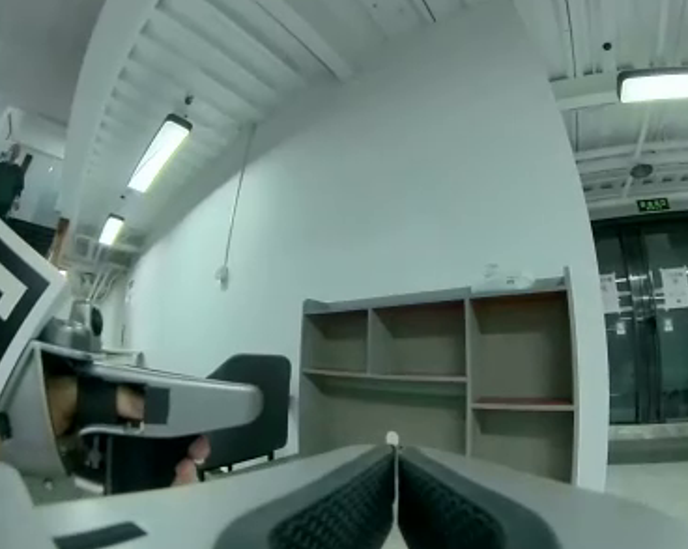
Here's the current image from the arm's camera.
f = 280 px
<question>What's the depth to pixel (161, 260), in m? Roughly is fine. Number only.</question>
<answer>3.21</answer>
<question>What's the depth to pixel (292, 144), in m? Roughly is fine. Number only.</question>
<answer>1.74</answer>
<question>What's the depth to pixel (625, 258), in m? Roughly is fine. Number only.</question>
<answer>2.18</answer>
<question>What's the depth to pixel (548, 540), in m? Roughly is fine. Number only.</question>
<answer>0.03</answer>
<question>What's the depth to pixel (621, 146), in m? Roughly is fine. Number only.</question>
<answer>1.50</answer>
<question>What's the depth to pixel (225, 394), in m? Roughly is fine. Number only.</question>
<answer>0.15</answer>
